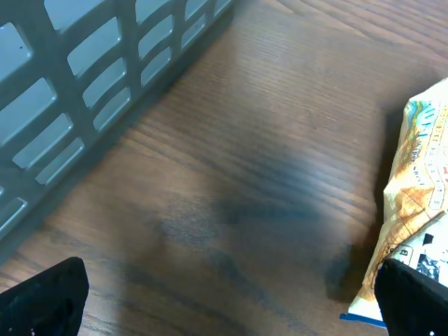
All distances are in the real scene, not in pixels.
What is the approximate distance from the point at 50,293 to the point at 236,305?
10.8cm

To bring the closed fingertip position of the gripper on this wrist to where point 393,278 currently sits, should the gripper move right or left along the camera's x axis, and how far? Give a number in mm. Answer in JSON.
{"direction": "right", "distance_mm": 47}

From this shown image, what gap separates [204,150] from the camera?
0.200 meters

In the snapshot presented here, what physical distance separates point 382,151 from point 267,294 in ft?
0.432

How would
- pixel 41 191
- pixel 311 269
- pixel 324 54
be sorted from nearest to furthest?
pixel 41 191 < pixel 311 269 < pixel 324 54

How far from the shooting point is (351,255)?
0.606 ft

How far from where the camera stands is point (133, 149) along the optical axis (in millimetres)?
193

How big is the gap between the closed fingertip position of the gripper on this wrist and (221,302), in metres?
0.081

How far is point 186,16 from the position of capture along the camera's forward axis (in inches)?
7.46

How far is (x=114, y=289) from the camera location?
16.2cm

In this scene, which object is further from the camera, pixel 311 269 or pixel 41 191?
pixel 311 269

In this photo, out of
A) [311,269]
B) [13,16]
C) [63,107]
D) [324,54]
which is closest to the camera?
[13,16]

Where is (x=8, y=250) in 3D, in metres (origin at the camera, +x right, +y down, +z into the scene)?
(-0.112, 0.043, 0.157)

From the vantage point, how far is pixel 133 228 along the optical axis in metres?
0.174

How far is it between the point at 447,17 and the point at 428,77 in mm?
91

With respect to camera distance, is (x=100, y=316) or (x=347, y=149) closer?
(x=100, y=316)

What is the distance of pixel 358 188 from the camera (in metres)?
0.203

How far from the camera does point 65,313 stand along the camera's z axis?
89 millimetres

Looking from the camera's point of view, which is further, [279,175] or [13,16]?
[279,175]

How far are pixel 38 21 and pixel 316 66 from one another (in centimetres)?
20.0

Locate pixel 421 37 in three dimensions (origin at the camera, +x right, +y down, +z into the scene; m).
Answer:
(0.182, -0.120, 0.273)

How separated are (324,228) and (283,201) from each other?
0.100 ft

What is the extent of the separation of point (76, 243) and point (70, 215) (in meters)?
0.017

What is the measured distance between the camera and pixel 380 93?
0.239m

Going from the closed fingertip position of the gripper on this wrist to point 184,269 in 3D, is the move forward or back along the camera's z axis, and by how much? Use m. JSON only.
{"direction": "forward", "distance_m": 0.075}

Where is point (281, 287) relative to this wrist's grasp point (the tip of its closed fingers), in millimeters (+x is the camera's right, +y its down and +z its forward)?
(33, 34, 77)

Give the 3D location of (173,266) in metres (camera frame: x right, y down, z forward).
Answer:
(-0.028, 0.055, 0.170)
